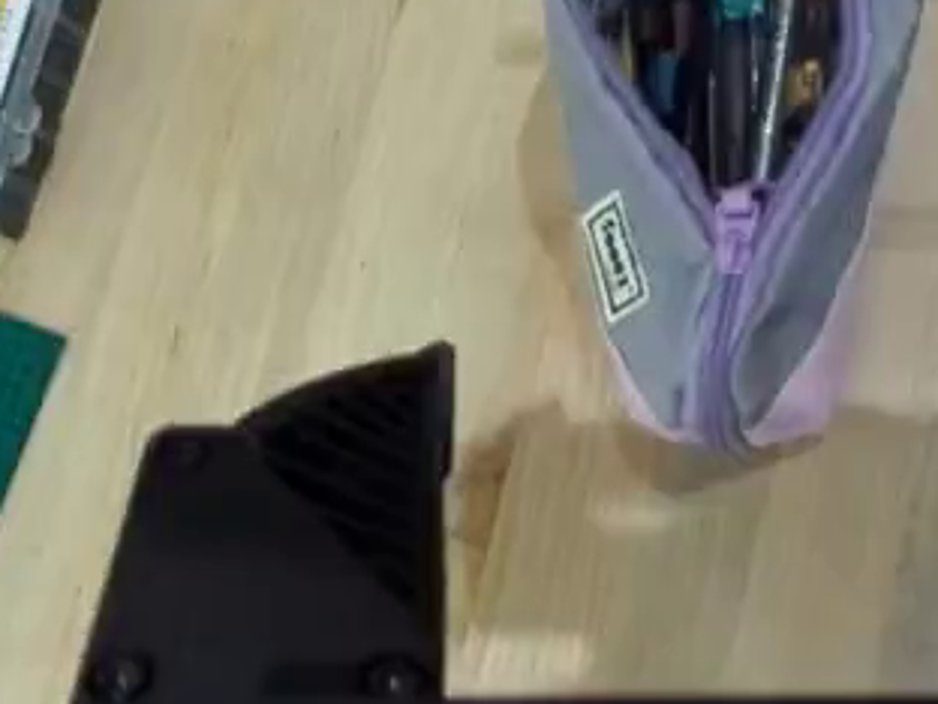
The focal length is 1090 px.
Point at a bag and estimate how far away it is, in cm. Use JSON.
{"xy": [720, 266], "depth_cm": 31.5}
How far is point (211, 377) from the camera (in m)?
0.44
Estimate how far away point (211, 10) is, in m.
0.47
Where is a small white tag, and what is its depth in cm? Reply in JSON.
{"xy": [605, 224], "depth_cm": 36.4}
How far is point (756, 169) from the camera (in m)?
0.37
